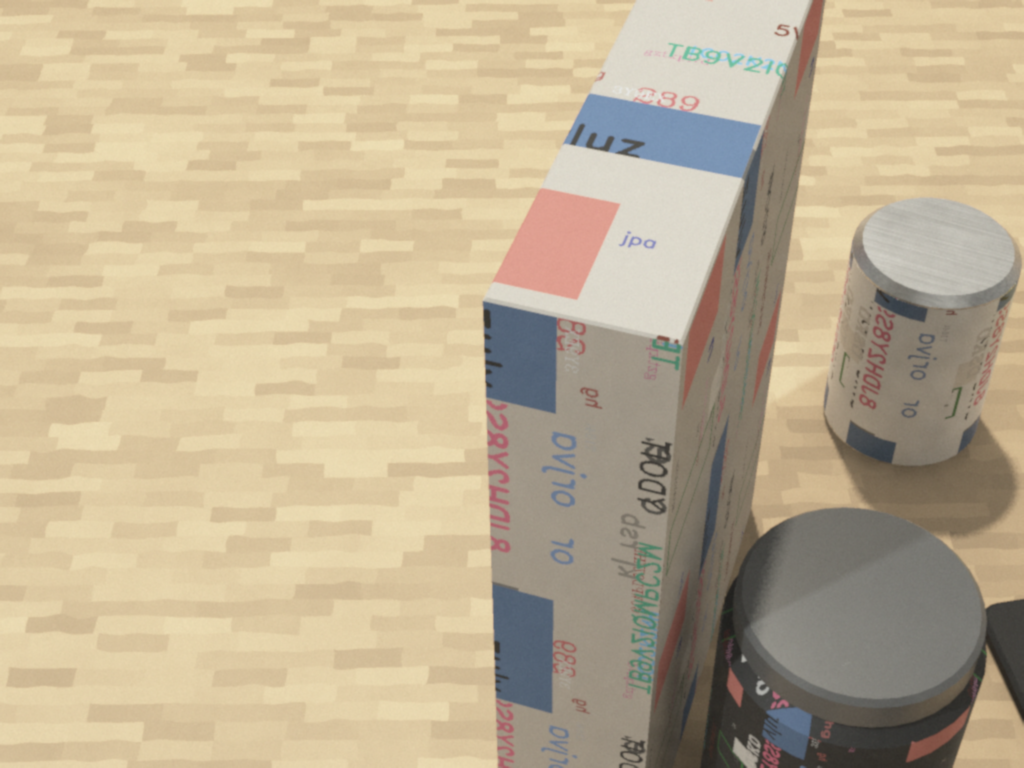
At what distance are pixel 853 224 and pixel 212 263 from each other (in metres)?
0.352

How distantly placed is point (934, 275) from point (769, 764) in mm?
256

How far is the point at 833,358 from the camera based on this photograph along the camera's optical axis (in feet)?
2.526

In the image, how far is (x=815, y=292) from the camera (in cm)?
86.0

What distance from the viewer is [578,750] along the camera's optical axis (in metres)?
0.562

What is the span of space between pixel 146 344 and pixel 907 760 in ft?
1.530

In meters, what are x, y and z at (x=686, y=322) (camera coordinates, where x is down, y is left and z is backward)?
(-0.016, -0.045, -0.417)

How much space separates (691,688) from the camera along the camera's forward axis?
663mm

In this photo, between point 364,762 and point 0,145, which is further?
point 0,145

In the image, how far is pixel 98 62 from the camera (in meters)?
1.016

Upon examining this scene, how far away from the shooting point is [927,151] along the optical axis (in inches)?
37.16

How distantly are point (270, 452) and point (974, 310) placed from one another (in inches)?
13.11

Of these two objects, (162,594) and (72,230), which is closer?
(162,594)

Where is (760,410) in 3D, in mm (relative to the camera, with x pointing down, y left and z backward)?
(11, -104, -684)

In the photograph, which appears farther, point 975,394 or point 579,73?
point 579,73

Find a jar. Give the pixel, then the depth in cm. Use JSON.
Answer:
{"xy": [846, 648], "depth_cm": 52.1}

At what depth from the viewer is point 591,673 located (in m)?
0.527

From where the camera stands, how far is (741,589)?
53.8cm
